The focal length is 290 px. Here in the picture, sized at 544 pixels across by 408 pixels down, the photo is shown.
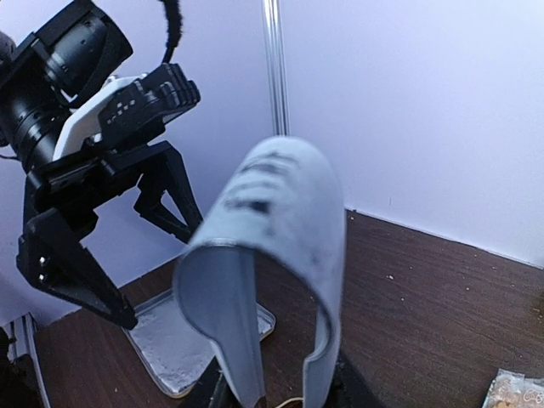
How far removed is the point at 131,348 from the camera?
343 mm

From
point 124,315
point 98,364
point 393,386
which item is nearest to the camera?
point 124,315

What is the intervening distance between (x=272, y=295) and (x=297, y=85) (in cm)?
51.2

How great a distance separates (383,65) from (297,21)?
253mm

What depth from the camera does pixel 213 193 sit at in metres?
0.665

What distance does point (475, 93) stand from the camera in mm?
419

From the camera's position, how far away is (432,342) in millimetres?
317

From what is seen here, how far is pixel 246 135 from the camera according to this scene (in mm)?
695

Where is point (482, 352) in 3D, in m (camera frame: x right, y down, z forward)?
(0.276, 0.202, 0.281)

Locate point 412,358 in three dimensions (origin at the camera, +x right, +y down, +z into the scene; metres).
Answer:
(0.174, 0.200, 0.303)

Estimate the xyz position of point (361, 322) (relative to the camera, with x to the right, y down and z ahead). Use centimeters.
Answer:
(12.1, 17.1, 37.3)

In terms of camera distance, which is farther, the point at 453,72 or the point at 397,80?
the point at 397,80

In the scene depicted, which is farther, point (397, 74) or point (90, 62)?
point (397, 74)

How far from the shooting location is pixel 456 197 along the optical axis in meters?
0.514

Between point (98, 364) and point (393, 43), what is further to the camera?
point (393, 43)

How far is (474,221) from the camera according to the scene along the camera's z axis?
1.639 feet

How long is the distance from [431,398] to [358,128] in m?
0.544

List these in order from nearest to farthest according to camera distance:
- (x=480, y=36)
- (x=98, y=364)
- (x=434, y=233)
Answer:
(x=98, y=364) → (x=480, y=36) → (x=434, y=233)

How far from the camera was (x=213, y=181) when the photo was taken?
657 millimetres

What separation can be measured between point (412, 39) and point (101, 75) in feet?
1.765

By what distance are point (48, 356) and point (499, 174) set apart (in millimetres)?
843

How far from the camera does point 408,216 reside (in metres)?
0.609

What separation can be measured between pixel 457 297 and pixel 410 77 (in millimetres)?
418
